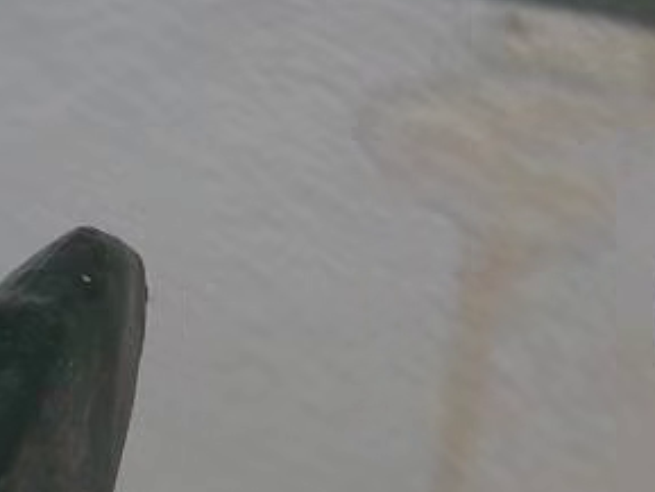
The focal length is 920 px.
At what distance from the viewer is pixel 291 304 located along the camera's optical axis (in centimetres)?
23.4

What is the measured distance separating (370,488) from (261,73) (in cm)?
12.0

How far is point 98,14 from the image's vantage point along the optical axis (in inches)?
8.27

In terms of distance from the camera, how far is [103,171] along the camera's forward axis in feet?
0.76

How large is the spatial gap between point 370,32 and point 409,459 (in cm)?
11.5

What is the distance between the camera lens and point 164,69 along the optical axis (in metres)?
0.21

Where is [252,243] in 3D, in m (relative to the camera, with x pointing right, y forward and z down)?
(-0.019, 0.228, -0.001)

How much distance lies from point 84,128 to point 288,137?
5.4 centimetres

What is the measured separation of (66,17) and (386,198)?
0.281ft

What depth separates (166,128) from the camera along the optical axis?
219 millimetres

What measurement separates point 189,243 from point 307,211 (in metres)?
0.04

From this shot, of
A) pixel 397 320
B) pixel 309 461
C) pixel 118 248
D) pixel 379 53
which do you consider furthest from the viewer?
pixel 309 461

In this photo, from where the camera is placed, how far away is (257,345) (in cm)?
24.3

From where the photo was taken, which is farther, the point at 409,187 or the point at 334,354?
the point at 334,354

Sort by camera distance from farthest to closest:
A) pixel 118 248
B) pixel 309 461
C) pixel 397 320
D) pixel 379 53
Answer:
pixel 309 461 > pixel 397 320 > pixel 379 53 > pixel 118 248

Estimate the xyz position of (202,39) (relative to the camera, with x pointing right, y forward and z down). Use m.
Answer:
(-0.028, 0.205, -0.046)

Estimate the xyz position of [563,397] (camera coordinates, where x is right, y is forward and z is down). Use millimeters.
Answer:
(57, 223, 37)

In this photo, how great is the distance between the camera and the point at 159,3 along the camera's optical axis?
8.02 inches

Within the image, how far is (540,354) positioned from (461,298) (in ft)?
0.08

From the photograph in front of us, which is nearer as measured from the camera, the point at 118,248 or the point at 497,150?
the point at 118,248

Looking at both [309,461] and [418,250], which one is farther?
[309,461]

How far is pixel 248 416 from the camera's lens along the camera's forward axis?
0.843 ft

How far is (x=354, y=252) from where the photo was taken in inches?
8.69
